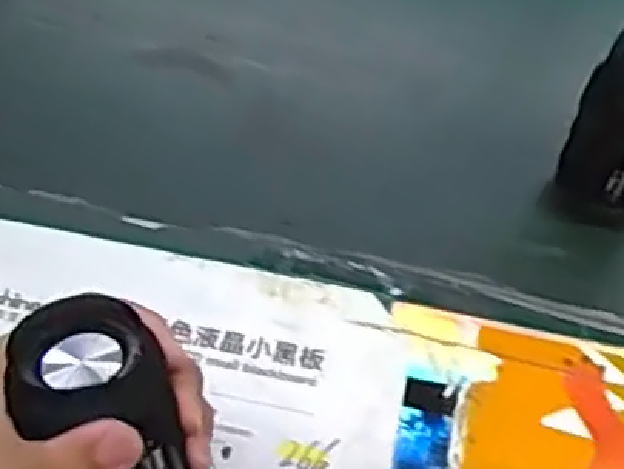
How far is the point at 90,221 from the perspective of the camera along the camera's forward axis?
0.604 m

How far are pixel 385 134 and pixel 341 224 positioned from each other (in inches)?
2.90

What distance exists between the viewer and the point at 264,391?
55.0 cm

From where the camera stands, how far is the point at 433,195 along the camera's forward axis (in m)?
0.726

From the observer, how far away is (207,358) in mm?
555

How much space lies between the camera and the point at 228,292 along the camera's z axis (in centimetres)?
58.3

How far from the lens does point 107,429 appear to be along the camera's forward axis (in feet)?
1.173

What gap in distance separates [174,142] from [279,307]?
217 mm

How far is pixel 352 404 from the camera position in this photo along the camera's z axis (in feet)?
1.799

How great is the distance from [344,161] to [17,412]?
0.384m

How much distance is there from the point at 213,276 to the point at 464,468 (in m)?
0.187

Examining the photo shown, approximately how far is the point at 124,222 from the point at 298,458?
0.190 m

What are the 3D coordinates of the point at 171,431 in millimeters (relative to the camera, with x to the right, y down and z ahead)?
(-60, 84, 407)

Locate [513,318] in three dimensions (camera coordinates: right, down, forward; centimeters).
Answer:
(12.1, 5.1, 58.9)

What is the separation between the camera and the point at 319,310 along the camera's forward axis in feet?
1.895

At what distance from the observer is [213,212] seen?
71.4 centimetres

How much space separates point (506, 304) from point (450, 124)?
18.7cm

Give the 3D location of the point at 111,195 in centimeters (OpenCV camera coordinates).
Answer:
(-16.6, -3.2, 79.0)
